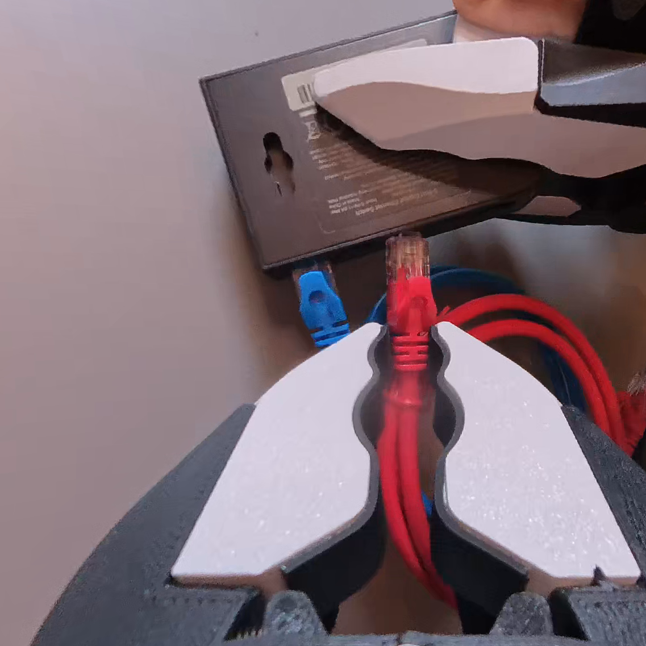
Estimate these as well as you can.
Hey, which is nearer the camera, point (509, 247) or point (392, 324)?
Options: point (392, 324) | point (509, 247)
point (392, 324)
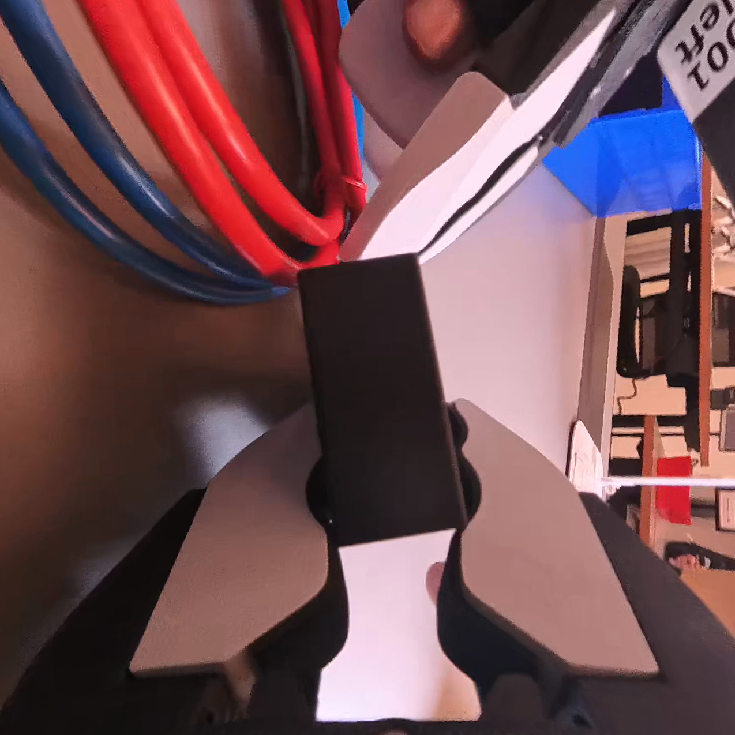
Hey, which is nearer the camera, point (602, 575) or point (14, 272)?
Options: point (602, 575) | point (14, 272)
point (602, 575)
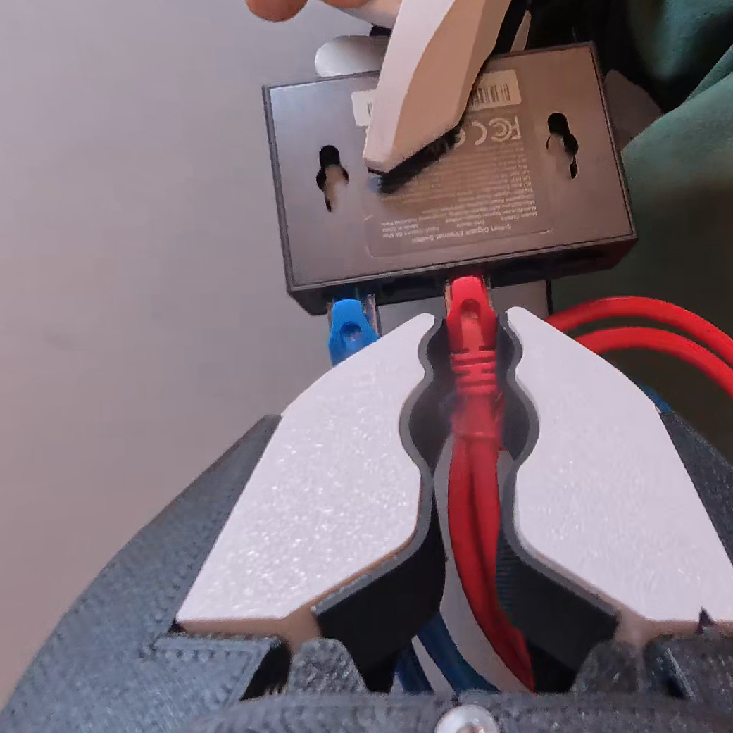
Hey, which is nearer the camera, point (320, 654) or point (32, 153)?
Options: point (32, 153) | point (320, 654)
point (320, 654)
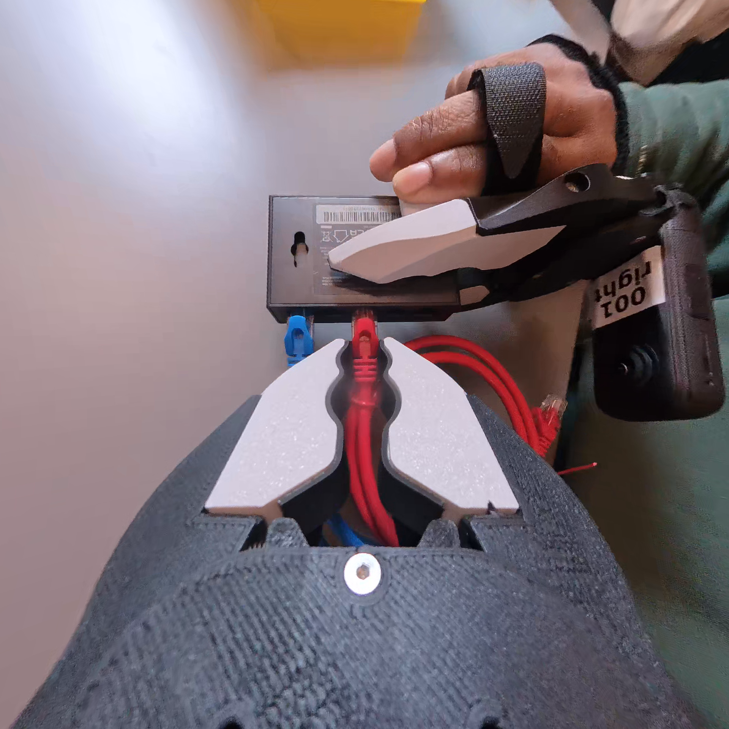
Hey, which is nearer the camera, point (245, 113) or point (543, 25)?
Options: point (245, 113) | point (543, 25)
point (245, 113)
